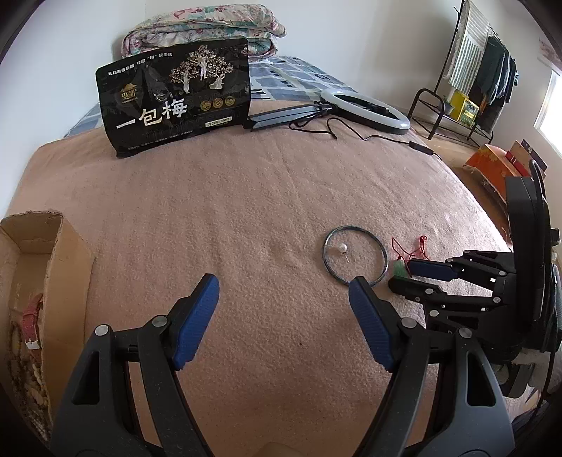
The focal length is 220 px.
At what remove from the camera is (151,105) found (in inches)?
9.33

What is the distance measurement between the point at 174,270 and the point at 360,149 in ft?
1.099

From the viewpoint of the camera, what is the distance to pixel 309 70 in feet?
2.884

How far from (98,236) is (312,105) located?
41.4cm

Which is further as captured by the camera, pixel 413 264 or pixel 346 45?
pixel 346 45

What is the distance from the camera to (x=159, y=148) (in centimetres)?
27.9

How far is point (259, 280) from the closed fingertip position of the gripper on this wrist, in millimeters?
49

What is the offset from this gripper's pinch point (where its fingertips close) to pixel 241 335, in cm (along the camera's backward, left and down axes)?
(-1.2, 2.9, 5.0)

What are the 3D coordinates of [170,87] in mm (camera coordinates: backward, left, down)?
(-239, 160, -194)

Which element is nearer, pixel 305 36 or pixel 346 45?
pixel 305 36

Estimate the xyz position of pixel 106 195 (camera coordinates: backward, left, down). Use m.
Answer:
(-0.207, 0.221, -0.033)

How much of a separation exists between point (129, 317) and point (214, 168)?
198 millimetres

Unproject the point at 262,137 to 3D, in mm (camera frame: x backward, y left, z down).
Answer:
(-320, 29, -130)

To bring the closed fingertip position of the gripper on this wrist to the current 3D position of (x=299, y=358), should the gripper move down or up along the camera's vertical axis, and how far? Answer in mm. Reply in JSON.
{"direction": "down", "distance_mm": 66}

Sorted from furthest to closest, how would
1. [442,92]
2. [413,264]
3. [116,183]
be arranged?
[442,92] > [116,183] > [413,264]

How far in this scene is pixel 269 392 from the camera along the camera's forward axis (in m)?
0.117

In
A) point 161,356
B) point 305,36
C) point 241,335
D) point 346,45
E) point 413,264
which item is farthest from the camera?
point 346,45

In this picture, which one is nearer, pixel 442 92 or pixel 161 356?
pixel 161 356

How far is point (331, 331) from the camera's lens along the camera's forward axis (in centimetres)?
15.3

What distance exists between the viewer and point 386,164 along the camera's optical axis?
1.079ft

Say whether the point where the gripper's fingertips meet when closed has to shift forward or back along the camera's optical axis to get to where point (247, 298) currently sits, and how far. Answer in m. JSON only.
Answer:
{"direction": "forward", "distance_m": 0.032}

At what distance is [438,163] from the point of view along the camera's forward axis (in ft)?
1.282

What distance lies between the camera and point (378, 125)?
1.353 feet

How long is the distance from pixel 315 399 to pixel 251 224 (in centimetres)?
16.7

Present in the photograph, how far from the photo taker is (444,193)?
30.6 cm

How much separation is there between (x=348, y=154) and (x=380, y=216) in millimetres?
134

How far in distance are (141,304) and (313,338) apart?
0.142 metres
